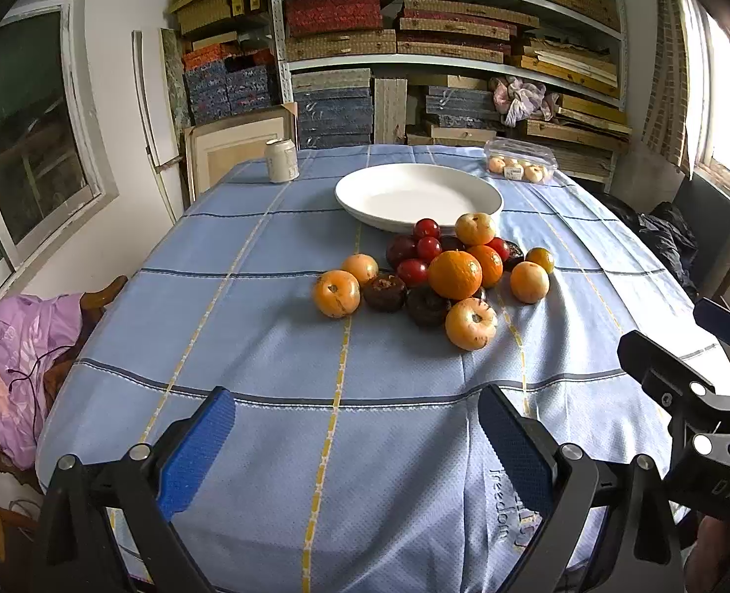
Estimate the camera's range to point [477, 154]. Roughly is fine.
Its depth is about 72 centimetres.

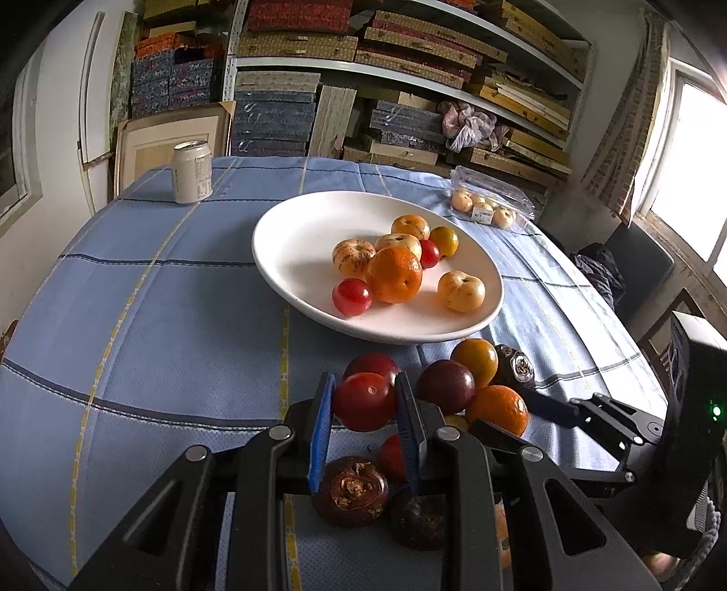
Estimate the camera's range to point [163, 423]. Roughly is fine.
Its depth is about 14 centimetres.

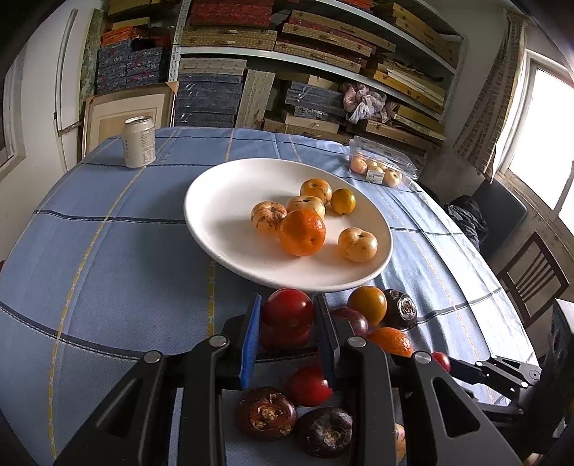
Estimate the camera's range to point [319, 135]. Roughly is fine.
Its depth is about 127 centimetres.

